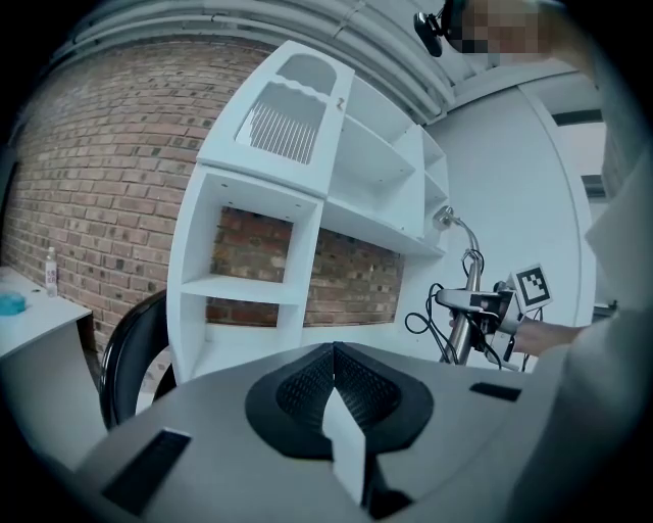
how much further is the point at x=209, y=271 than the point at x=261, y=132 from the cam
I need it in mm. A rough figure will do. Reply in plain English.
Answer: 203 millimeters more distance.
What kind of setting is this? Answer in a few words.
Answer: An indoor room with a brick wall
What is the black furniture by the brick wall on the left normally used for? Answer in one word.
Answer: Sitting
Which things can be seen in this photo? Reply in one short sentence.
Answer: There is a white shelving unit, a black chair, a white table with a bottle on it, a metal stand with cables, and a black-and-white square marker.
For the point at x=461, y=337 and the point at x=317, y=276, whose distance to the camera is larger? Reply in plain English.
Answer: I think the point at x=317, y=276.
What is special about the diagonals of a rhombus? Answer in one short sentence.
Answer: They cross at right angles and bisect each other.
